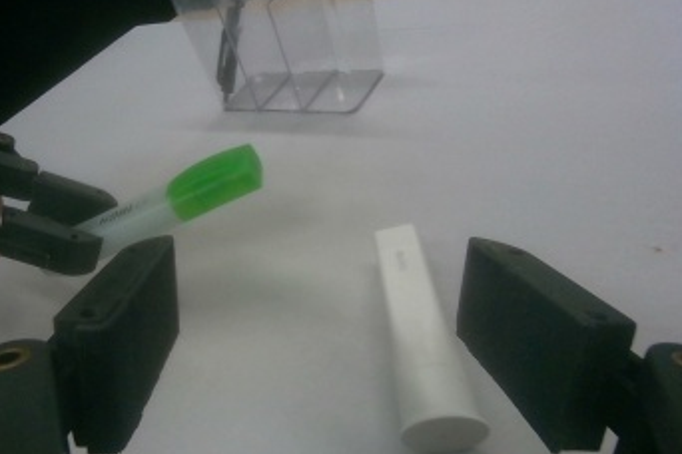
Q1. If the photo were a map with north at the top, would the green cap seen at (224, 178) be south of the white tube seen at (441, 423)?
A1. No.

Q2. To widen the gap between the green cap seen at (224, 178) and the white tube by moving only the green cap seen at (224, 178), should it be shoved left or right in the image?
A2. Left.

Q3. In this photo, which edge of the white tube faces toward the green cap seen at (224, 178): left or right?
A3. Left.

